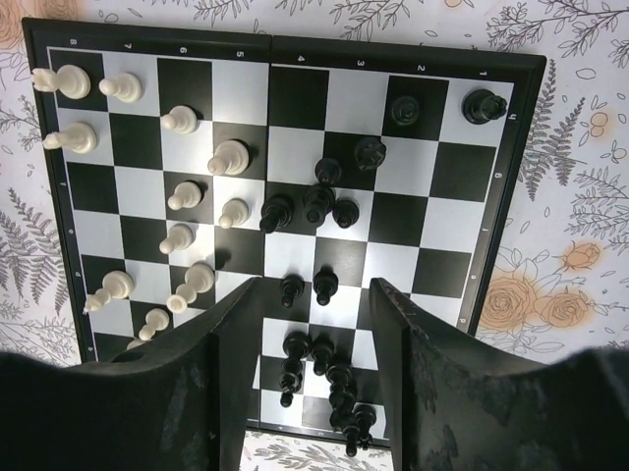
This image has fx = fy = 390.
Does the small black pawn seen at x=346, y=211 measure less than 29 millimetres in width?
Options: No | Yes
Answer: Yes
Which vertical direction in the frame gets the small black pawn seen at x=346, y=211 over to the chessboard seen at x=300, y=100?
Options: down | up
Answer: up
